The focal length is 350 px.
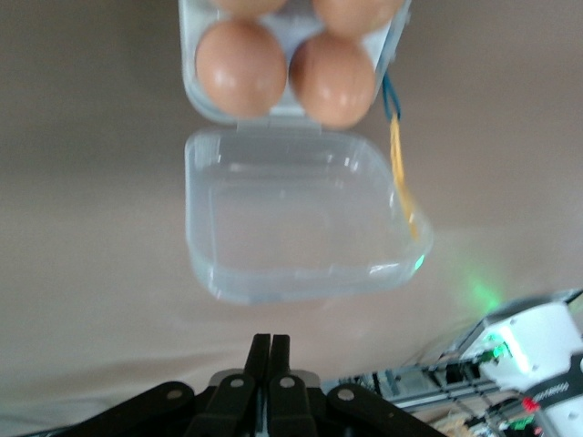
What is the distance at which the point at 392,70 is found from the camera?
8.85 inches

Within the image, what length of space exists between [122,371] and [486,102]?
1.806 ft

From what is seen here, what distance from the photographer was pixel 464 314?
0.632m

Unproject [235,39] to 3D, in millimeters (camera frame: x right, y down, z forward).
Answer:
(-26, -80, 154)

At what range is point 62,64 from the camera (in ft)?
0.596

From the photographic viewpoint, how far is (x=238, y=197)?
0.232 metres

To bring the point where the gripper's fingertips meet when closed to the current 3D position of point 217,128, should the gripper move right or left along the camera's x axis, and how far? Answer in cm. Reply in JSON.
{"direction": "left", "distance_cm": 4.0}

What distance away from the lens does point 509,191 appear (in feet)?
1.180

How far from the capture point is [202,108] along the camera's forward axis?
188mm

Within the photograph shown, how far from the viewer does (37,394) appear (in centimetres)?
50.2

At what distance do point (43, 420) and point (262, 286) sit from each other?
675mm

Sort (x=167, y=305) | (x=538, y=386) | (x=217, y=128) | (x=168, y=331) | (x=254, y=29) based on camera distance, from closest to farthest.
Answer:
(x=254, y=29) → (x=217, y=128) → (x=167, y=305) → (x=168, y=331) → (x=538, y=386)

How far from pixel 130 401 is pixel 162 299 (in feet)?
0.940

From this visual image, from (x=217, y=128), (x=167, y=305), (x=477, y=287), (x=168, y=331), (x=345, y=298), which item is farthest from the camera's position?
(x=477, y=287)

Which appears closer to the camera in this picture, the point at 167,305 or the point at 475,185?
the point at 475,185

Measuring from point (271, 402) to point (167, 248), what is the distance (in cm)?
23.4

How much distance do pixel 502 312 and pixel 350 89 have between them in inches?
26.44

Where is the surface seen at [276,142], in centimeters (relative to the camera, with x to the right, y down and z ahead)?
(-1.2, -5.2, 22.9)

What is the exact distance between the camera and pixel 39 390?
49.0 cm

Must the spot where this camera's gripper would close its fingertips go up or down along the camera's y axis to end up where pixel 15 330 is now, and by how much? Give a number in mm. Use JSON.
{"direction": "down", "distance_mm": 49}

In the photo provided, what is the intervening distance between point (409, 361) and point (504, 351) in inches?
8.41

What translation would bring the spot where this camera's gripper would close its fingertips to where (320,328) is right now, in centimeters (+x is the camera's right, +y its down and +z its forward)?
(4.9, 9.8, 37.0)

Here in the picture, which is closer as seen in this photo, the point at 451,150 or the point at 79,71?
the point at 79,71

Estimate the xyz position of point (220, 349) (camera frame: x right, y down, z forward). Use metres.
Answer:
(-0.107, 0.185, 0.515)

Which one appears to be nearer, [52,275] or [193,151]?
[193,151]

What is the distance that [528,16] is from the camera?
0.216m

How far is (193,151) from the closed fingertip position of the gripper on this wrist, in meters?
0.120
